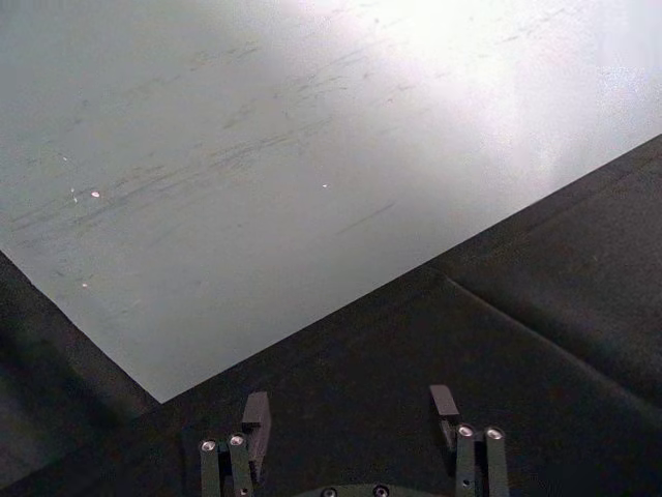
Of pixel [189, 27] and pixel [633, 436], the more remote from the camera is pixel [189, 27].
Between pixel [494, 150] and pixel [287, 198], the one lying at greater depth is pixel [494, 150].
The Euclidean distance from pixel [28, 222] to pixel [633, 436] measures 69.5 centimeters.
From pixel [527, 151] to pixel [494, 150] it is 8.0 centimeters.
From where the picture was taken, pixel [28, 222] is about 56.3 centimeters away.
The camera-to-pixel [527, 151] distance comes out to 80.7 centimeters.
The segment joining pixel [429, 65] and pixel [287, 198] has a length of 32.8 centimeters.
